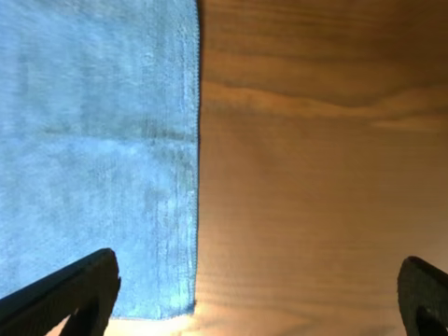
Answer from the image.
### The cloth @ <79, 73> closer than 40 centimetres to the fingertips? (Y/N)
Y

